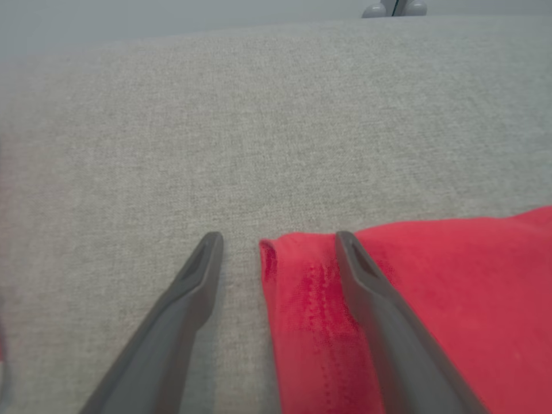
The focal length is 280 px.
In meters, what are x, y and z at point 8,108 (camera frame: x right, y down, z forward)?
(-0.143, -0.053, 0.151)

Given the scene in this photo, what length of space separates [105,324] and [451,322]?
11.0 centimetres

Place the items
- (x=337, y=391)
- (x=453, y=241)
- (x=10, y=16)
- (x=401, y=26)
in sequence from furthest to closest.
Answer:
(x=10, y=16) > (x=401, y=26) > (x=453, y=241) > (x=337, y=391)

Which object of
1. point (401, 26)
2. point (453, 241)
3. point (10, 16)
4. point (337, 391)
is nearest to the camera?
point (337, 391)

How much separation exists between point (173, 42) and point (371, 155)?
147 millimetres

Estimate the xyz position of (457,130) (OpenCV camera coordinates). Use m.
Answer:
(0.086, -0.036, 0.131)

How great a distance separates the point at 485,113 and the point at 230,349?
0.521ft

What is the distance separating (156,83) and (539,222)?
19.0cm

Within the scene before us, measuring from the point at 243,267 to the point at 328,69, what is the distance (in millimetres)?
123

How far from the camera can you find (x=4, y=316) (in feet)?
0.30

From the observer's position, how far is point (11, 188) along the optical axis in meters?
0.12

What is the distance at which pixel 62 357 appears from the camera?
83 mm

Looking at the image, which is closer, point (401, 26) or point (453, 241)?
point (453, 241)

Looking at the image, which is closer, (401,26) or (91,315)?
(91,315)

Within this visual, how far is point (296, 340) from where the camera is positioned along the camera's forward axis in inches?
3.36

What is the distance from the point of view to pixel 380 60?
6.53 inches

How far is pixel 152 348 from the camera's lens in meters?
0.06

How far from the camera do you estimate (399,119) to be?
0.14 metres

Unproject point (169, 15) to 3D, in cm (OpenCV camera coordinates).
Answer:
(-16.0, -28.8, 43.4)

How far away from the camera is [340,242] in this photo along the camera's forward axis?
0.09m

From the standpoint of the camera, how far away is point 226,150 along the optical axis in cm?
12.7

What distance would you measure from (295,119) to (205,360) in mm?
108

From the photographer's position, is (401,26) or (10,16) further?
(10,16)
